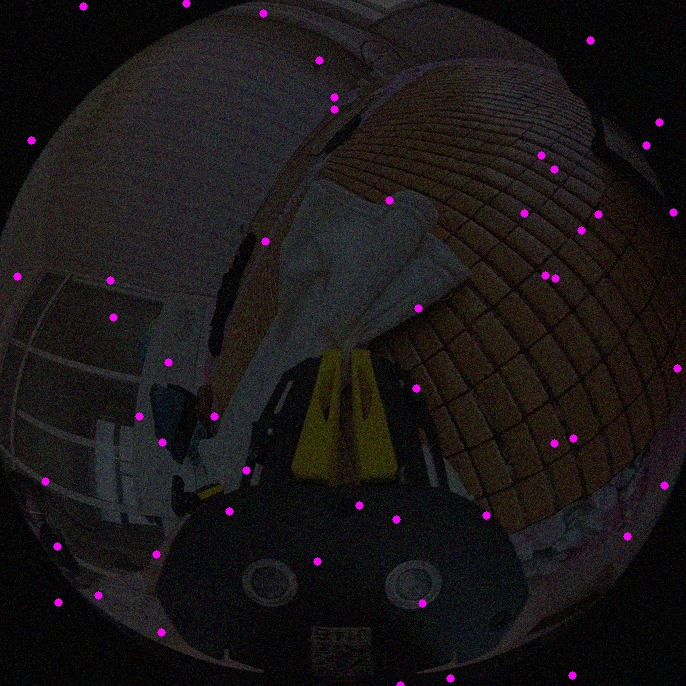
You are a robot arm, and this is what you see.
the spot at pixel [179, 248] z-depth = 1.20 m
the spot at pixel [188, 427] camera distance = 0.62 m
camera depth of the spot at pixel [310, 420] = 0.08 m
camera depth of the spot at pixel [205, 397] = 0.76 m
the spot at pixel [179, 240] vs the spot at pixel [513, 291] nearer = the spot at pixel [513, 291]
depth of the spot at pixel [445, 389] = 0.14 m
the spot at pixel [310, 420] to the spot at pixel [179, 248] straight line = 1.98 m
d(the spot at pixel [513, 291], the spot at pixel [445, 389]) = 0.09 m
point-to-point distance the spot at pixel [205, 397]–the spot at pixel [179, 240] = 1.37 m
